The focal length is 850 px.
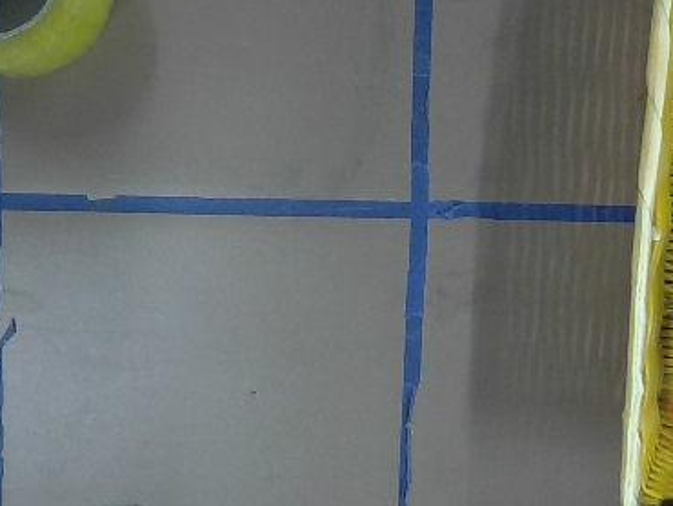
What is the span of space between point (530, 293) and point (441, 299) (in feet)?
0.17

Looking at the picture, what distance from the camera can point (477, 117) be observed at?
1.560 ft

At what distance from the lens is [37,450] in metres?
0.50

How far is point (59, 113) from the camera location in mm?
475

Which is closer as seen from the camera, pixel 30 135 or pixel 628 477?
pixel 628 477

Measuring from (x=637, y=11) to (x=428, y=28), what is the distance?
0.385 ft

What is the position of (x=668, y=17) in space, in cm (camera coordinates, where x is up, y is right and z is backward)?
(11.3, 15.9, -40.1)

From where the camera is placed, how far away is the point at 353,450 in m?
0.50

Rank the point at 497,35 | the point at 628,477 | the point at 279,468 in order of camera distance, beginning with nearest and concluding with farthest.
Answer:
the point at 628,477 → the point at 497,35 → the point at 279,468

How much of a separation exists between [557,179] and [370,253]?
0.12 metres

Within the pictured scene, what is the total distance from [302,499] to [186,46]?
27.2 cm

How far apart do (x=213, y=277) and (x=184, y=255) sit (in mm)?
21

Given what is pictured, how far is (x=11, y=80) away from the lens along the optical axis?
18.61 inches

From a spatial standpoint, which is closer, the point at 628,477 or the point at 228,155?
the point at 628,477

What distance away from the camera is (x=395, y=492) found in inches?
19.95

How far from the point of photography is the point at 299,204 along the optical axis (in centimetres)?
48.2

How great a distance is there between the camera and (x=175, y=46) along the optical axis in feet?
1.54

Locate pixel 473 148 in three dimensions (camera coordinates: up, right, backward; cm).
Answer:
(5.9, 7.8, -47.8)

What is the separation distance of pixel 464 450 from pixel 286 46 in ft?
0.84

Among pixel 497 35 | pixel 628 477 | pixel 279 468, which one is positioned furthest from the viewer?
pixel 279 468

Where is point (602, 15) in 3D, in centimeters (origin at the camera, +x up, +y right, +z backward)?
(13.3, 14.9, -46.8)

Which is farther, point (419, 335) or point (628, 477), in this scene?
point (419, 335)

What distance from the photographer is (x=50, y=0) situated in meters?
0.42
